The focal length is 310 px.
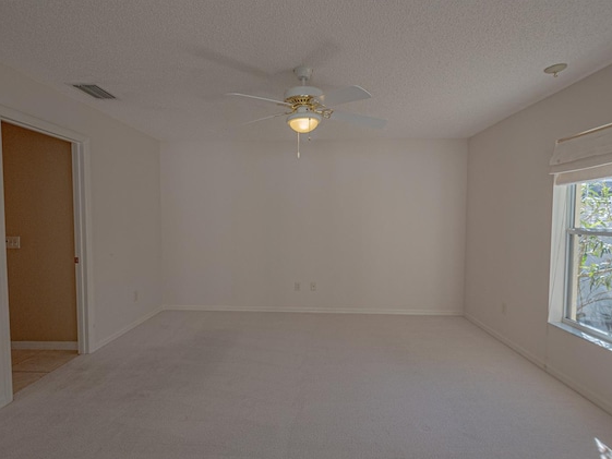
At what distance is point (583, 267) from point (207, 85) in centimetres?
344

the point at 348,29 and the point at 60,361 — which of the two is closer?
the point at 348,29

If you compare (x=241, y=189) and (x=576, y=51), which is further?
(x=241, y=189)

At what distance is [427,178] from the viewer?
4309mm

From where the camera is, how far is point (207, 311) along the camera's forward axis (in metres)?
4.47

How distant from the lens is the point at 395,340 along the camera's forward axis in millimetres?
3422

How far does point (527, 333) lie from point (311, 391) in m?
2.20

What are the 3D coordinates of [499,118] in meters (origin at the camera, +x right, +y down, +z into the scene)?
(2.11, -1.22, 3.38)

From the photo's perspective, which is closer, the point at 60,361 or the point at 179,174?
the point at 60,361

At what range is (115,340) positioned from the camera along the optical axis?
3.34 m

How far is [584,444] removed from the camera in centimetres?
186

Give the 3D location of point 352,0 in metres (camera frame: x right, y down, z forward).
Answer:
(0.24, -1.16, 1.56)

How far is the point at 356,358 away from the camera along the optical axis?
298 cm

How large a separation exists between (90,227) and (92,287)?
609mm

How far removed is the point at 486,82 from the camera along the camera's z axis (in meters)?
2.48

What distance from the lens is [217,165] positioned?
4.44 metres

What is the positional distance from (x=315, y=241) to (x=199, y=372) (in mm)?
2331

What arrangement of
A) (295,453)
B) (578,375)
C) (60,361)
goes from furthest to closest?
(60,361) > (578,375) > (295,453)

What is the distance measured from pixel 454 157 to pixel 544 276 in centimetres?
207

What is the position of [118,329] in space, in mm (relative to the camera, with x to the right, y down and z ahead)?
(-2160, 1153, 3469)

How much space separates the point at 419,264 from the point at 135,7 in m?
4.08

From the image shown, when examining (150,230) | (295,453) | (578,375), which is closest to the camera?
(295,453)

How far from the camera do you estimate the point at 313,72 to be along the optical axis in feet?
7.45
